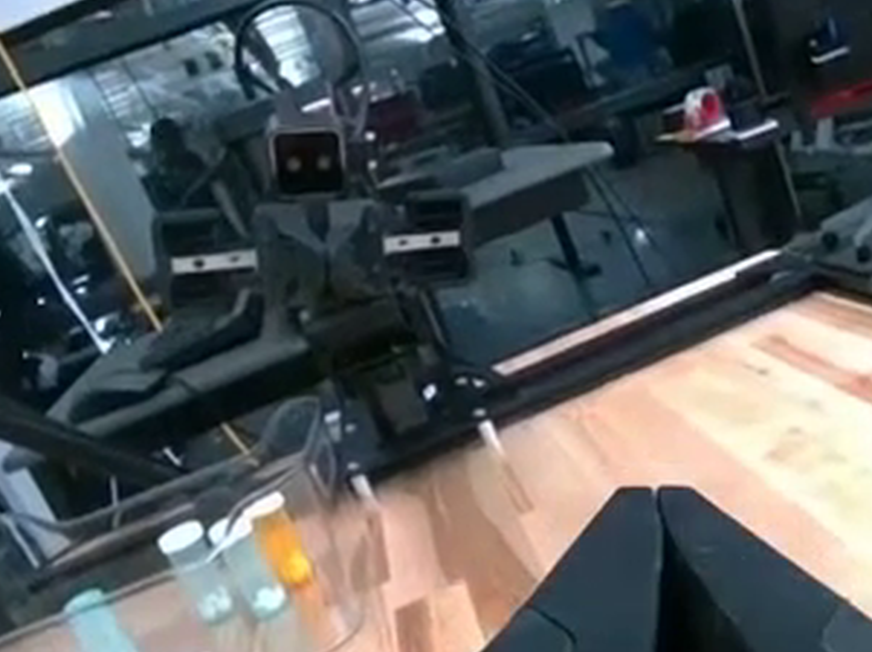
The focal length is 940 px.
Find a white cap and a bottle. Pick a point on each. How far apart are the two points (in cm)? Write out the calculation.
White cap: pixel (186, 534), depth: about 59.5 cm
Bottle: pixel (276, 531), depth: about 60.4 cm
Gap in the image plane: about 5.5 cm
Depth gap = 60.4 - 59.5 = 0.9 cm
Straight-line distance = sqrt(gap in the image plane^2 + depth gap^2) = sqrt(5.5^2 + 0.9^2) = 5.6 cm
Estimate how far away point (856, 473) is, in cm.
51.1
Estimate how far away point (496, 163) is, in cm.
126.2
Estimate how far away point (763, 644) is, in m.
0.067
